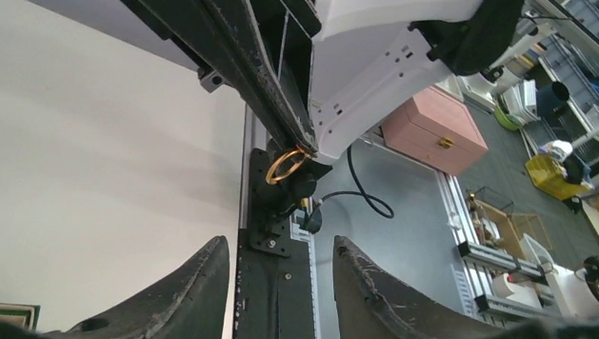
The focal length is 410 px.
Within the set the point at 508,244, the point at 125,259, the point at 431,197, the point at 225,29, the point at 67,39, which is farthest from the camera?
the point at 508,244

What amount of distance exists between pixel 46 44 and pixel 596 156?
178.46 inches

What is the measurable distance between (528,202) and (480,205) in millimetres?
1157

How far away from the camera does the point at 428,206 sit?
0.923m

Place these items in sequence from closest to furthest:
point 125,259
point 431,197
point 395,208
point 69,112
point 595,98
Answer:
point 125,259 < point 69,112 < point 395,208 < point 431,197 < point 595,98

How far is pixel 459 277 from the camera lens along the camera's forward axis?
2.716ft

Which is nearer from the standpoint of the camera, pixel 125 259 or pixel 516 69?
pixel 125 259

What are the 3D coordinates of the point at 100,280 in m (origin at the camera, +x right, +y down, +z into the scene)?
(-0.230, 0.128, 0.455)

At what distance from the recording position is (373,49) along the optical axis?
2.766 feet

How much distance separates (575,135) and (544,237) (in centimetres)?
165.1

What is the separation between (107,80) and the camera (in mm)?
640

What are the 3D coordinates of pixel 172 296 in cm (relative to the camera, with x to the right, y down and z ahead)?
(-2.8, 2.8, 8.7)

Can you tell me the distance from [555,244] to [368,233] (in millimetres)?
3038

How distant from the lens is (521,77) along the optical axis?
4246 millimetres

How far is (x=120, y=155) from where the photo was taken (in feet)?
1.873

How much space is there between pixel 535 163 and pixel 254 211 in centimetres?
375.0

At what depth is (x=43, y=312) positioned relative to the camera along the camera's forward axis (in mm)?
404

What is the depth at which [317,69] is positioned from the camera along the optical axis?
2.857ft

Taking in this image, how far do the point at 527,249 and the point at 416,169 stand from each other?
1.731 m

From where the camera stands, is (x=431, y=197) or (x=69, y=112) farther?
(x=431, y=197)

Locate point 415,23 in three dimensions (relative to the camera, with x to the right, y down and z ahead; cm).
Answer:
(13.1, -16.5, 47.8)

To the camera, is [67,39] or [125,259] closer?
[125,259]

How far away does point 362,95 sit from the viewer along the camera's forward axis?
1.682 ft
